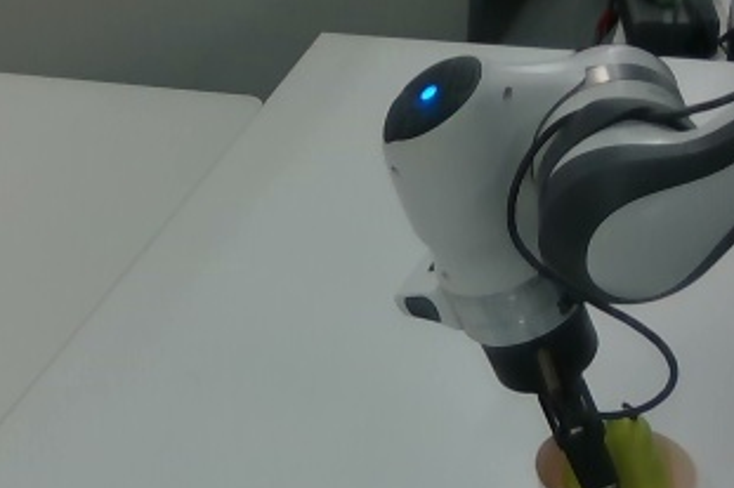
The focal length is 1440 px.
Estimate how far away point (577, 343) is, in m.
0.958
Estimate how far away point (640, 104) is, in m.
0.817
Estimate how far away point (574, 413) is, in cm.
97.7
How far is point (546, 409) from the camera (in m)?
1.007
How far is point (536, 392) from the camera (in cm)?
97.7
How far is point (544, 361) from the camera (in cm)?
95.7
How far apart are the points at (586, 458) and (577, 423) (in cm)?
2.5
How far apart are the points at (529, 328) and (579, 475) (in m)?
0.118
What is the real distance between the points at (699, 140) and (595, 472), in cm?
29.3
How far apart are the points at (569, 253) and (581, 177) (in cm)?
4.2
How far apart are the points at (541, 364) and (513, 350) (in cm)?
2.1
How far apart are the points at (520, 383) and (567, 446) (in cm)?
5.3
